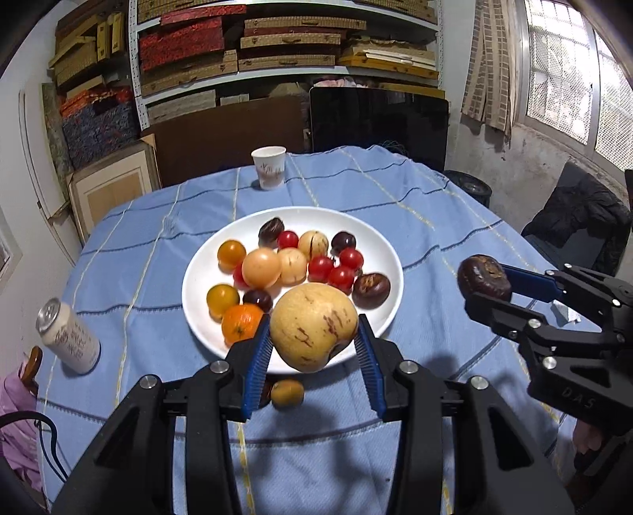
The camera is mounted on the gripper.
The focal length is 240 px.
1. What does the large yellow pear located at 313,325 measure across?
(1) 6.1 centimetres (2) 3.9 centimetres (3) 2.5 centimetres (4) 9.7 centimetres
(2) 3.9 centimetres
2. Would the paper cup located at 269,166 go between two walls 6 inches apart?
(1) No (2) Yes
(2) Yes
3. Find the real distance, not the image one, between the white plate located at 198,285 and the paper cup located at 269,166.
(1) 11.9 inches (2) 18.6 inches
(1) 11.9 inches
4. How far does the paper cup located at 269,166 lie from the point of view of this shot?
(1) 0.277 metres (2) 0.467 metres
(2) 0.467 metres
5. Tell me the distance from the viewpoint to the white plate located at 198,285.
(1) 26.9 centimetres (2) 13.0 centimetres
(1) 26.9 centimetres
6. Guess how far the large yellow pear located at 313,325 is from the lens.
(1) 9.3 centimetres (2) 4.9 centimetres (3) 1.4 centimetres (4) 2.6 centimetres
(1) 9.3 centimetres
